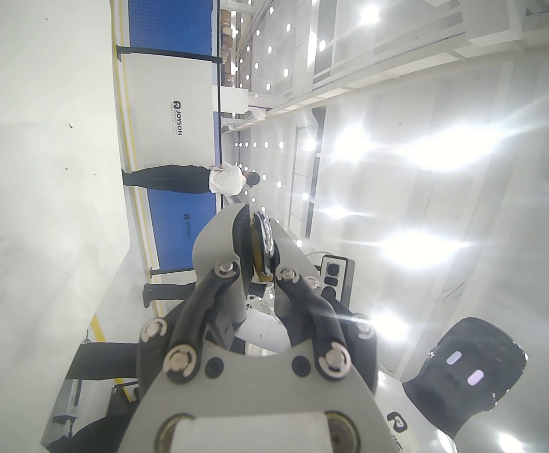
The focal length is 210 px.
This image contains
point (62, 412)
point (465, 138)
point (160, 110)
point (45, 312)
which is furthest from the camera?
point (160, 110)

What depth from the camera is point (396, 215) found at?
2760 millimetres

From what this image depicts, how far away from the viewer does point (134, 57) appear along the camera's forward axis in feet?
7.179

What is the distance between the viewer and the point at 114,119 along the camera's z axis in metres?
0.467

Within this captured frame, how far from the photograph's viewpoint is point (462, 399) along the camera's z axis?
1.235 feet

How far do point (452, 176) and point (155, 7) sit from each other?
3764mm

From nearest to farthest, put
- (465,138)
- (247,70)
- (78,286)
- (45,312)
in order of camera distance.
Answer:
(45,312), (78,286), (465,138), (247,70)

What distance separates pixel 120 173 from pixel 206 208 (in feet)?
8.653

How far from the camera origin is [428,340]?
7.914 ft

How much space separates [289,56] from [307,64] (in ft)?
3.248

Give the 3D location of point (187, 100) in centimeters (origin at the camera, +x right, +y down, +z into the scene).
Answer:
(-97.7, -155.6, 247.9)

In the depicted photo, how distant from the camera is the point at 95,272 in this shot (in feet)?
1.203

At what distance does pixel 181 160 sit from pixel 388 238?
307.5 centimetres

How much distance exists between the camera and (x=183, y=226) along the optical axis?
3094 mm

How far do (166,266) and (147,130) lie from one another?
1.977 metres

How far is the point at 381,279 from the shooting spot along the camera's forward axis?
9.946 feet

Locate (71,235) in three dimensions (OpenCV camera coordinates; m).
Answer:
(-0.291, 0.014, 0.291)

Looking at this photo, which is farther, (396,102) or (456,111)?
(396,102)

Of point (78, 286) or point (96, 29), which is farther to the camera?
point (96, 29)

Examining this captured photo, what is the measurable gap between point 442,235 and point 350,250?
4.766 ft

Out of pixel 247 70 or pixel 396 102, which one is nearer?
pixel 396 102

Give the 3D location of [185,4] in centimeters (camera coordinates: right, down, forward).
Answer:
(-92.3, -251.5, 212.7)

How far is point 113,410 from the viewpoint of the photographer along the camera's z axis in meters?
1.611
